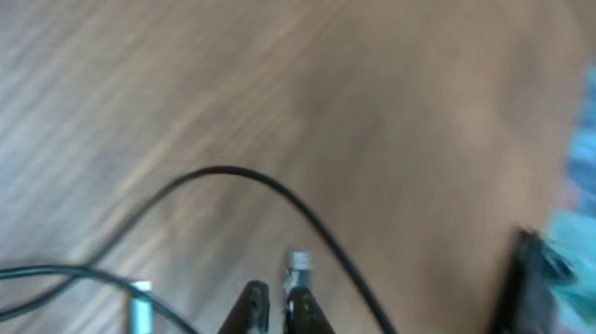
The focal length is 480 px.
The distance from the surface at (514, 25) to the surface at (249, 253) is 479 millimeters.
In camera coordinates, the surface at (183, 330) has a depth of 281 millimeters.
Straight-line distance, the surface at (338, 124) to the surface at (408, 333): 186 millimeters.
The actual distance between the surface at (487, 66) and the surface at (443, 305) is close to 273 millimeters.
